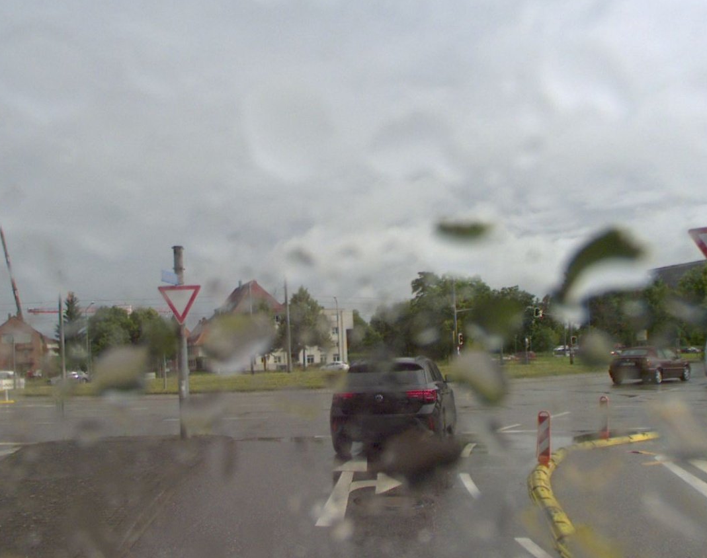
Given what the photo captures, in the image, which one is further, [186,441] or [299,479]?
[186,441]

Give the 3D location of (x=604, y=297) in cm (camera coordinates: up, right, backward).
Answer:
(-33, 363, -1030)

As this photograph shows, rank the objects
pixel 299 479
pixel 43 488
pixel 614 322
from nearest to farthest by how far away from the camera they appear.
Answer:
1. pixel 43 488
2. pixel 299 479
3. pixel 614 322

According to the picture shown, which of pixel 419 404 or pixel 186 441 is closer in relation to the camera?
pixel 419 404

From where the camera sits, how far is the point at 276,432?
9.66 metres

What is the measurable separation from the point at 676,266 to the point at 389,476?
17.1ft

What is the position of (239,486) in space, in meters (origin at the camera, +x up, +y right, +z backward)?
(-2.50, -1.43, -7.50)

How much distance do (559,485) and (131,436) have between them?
8.09 metres

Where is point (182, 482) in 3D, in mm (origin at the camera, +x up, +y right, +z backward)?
(-2545, -2191, -7678)

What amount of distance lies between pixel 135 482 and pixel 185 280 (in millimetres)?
5652

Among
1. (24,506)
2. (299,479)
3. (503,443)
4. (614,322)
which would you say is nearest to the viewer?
(24,506)

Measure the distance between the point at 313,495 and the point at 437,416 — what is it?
7.19 ft

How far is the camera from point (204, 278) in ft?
39.5

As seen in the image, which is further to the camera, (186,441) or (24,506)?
(186,441)

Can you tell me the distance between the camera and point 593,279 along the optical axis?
10301mm

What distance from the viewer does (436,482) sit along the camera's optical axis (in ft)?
30.5

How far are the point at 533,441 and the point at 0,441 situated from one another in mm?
11213

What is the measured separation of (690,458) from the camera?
30.9ft

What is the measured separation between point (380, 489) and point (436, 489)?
79cm

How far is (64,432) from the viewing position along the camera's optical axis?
38.7 ft

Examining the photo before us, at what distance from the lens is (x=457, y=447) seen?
942 cm

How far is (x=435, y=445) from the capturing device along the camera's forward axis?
9.47 metres

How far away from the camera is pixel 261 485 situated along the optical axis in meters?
7.57
